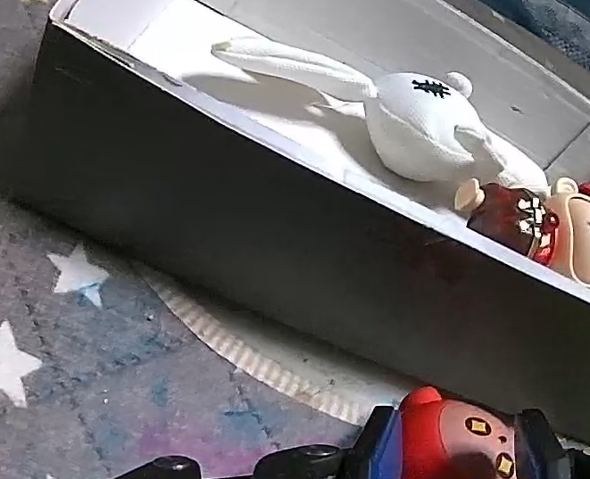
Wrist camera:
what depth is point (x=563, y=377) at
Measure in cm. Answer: 23.0 cm
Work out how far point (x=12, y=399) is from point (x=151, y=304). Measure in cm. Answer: 6.0 cm
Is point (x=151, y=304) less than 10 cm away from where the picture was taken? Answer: no
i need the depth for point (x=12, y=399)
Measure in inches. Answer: 6.8 in
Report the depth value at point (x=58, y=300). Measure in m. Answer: 0.200 m
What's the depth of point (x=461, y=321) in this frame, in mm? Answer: 215 mm
